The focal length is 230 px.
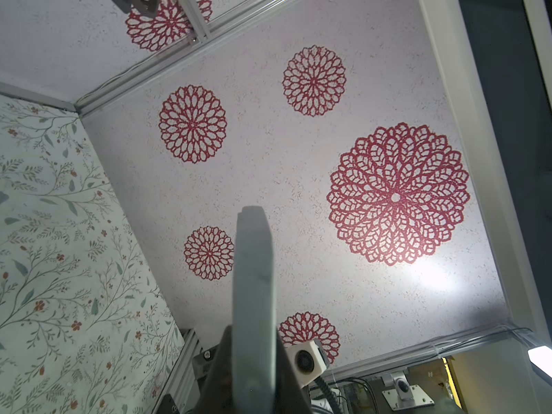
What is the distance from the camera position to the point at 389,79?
0.661 m

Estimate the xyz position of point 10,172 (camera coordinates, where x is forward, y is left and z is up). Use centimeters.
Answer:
(37.6, 49.2, 6.0)

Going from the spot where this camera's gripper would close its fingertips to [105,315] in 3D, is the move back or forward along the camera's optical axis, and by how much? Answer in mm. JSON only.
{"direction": "forward", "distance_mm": 375}

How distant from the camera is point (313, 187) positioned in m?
0.705

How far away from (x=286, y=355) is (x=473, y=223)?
861 millimetres

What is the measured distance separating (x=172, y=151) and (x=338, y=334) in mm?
761

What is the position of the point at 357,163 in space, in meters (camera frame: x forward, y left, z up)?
(0.696, -0.229, 0.119)

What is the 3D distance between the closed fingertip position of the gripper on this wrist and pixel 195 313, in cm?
77.9

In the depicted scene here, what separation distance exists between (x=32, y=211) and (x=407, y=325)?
1.014 meters

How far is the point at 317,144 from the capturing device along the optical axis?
685 mm

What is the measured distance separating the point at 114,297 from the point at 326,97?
725mm

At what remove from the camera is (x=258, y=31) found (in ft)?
2.077

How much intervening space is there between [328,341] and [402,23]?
2.912ft

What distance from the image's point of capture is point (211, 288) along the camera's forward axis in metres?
0.754

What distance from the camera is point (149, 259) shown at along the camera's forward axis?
0.733 m

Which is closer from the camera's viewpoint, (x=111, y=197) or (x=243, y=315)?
(x=243, y=315)

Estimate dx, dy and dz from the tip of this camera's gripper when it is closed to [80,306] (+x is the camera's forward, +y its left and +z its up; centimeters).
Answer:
(32.8, 37.7, -13.6)

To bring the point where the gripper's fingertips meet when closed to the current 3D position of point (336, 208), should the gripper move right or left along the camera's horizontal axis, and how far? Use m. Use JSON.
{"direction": "right", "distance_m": 0.185}

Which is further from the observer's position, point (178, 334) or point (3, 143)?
point (178, 334)

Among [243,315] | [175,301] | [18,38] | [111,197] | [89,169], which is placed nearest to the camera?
[243,315]

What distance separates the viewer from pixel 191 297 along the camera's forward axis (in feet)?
2.486

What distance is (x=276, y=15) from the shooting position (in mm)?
628

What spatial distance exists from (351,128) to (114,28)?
622mm

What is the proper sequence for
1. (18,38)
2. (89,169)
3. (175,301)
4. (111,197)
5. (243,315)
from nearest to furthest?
(243,315) → (18,38) → (89,169) → (111,197) → (175,301)

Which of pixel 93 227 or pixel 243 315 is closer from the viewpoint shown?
pixel 243 315

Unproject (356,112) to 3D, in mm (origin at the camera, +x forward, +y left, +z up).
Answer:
(673, -220, 247)

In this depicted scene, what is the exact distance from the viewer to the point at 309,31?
2.088 ft
